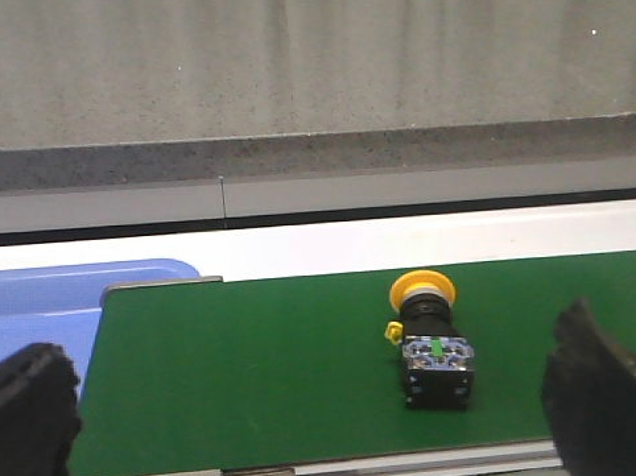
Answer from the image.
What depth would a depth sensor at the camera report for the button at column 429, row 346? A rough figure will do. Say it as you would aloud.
three hundred thirty-eight millimetres
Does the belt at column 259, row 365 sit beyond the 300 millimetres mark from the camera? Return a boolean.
true
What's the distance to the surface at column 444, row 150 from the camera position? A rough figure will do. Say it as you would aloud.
six hundred six millimetres
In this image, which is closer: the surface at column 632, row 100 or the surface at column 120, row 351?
the surface at column 120, row 351
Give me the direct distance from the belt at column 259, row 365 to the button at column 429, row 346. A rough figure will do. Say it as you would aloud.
ninety-seven millimetres
